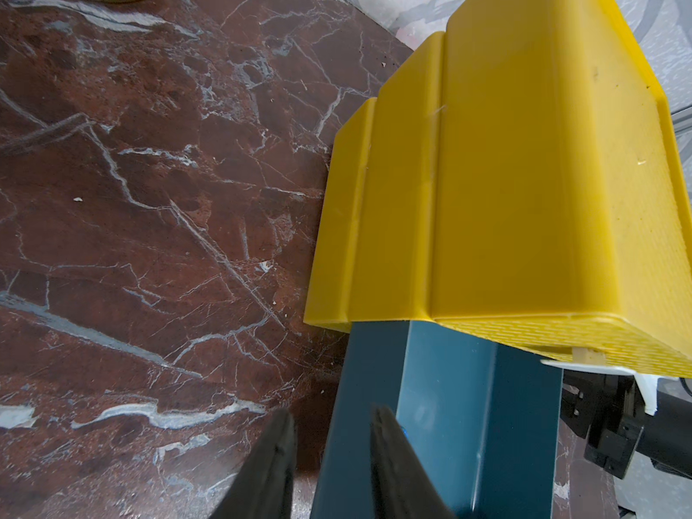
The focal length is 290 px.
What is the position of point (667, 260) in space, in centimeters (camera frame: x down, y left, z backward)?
(0.0, -16.7, -15.9)

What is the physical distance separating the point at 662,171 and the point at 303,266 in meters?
0.272

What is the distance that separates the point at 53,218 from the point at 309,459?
0.263 m

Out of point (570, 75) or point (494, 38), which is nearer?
point (570, 75)

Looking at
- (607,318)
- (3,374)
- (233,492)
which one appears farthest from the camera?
(3,374)

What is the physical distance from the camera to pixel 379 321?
0.608 feet

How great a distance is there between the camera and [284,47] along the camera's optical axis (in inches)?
12.65

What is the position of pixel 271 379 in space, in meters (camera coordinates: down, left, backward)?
(0.098, 0.066, -0.251)

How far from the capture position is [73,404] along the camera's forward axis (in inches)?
6.98

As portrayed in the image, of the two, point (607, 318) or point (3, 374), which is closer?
point (607, 318)

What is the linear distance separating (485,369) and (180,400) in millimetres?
276

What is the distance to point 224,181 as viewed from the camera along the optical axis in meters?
0.258

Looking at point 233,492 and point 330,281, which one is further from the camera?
point 330,281

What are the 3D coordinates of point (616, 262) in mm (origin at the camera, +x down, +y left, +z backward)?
(1, -95, -107)

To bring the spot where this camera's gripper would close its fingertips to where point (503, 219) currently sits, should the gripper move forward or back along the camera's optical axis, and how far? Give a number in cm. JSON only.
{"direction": "forward", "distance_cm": 3.8}

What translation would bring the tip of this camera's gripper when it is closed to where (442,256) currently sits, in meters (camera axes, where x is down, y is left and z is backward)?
(-0.052, -0.056, -0.063)

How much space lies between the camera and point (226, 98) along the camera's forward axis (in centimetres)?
27.2

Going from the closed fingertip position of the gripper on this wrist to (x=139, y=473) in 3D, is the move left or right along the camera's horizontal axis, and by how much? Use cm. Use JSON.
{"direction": "left", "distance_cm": 13.6}

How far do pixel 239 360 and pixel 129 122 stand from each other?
0.200m

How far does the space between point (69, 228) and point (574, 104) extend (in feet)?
0.964

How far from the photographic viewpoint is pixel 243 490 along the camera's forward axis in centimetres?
6.2

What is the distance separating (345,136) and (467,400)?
10.52 inches

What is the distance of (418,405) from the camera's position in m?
0.244

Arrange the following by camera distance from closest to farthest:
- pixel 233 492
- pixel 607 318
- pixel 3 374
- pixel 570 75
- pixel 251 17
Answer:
pixel 233 492 → pixel 607 318 → pixel 570 75 → pixel 3 374 → pixel 251 17

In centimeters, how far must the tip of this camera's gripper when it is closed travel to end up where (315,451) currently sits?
20.3

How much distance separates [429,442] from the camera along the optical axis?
0.821ft

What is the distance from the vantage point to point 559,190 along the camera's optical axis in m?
0.117
